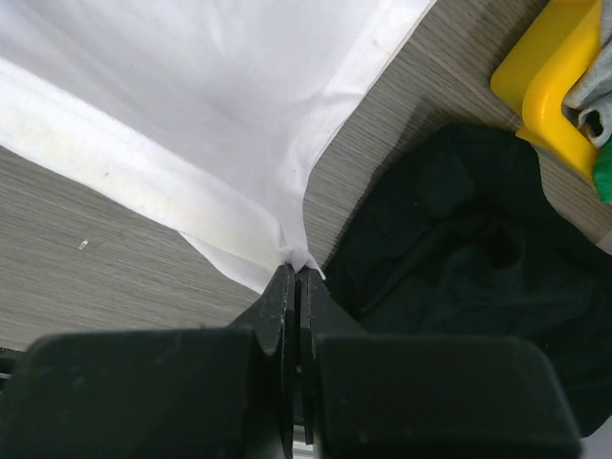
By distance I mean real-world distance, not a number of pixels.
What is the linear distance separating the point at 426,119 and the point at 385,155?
0.106 feet

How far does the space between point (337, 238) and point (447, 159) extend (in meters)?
0.088

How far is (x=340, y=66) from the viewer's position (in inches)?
7.73

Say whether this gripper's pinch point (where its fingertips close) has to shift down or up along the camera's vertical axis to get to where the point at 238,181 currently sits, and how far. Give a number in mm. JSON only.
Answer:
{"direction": "up", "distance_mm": 45}

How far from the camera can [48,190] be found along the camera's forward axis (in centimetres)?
20.2

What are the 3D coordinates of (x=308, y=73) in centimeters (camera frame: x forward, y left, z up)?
(19.5, -0.1, 8.1)

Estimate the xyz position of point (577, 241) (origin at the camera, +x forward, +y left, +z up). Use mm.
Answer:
(282, -205, -9)

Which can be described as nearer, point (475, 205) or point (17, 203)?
point (17, 203)

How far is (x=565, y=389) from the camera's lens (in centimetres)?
30.1

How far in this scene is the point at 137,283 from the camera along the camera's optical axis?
0.790 feet

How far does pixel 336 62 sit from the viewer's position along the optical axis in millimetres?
195

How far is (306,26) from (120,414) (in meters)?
0.192

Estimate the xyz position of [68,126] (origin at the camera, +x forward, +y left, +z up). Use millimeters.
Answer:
(183, 118, 51)

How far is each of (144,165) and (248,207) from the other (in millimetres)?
59

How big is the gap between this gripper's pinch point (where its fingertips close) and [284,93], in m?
0.103

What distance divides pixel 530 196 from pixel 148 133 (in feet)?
0.802

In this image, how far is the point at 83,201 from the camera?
20.8cm

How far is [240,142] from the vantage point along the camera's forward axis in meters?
0.208

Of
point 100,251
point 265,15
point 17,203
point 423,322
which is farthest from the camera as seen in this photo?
point 423,322

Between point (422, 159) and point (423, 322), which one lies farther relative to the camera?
point (423, 322)

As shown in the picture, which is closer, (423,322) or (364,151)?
(364,151)

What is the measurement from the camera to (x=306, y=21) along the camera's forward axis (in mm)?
182

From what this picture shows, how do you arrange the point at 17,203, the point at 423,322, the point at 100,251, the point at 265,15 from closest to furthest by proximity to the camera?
the point at 265,15
the point at 17,203
the point at 100,251
the point at 423,322

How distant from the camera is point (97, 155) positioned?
19.0 cm

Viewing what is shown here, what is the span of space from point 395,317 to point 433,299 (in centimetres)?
2.8

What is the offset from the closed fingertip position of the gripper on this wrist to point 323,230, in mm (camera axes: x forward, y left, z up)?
(100, -14, 17)

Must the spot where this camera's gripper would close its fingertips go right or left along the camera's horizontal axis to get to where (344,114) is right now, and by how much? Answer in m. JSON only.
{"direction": "right", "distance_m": 0.024}
